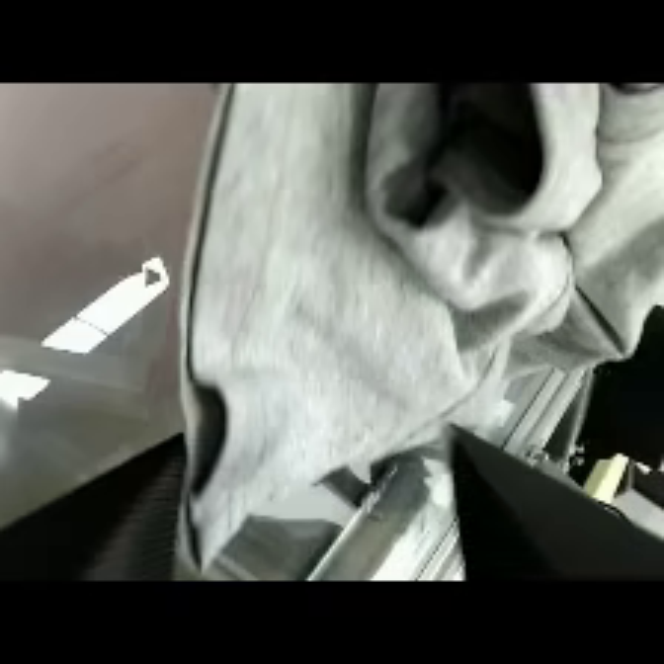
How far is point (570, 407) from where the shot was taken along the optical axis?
0.524 metres

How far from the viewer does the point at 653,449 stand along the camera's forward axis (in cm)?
59.2

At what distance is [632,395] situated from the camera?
0.586m

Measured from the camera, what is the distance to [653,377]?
573 mm
